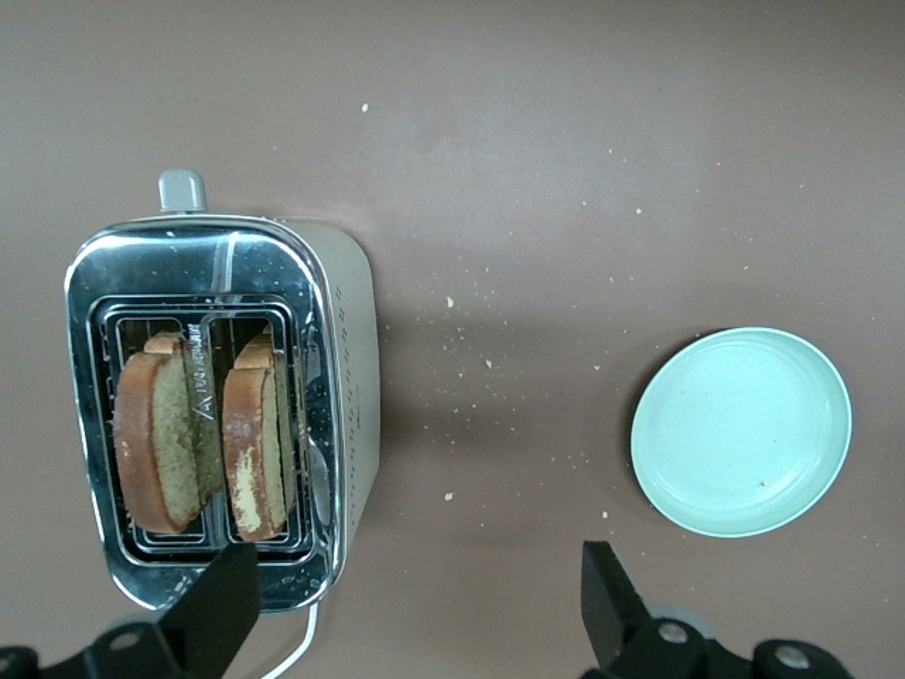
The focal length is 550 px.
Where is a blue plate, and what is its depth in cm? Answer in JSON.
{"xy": [743, 423], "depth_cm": 50.6}
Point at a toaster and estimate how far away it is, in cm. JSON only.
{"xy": [215, 279], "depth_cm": 29.9}
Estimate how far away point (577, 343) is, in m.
0.495
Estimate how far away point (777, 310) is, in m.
0.490
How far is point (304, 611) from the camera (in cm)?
54.4
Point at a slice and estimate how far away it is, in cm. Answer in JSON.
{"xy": [152, 416], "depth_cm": 27.2}
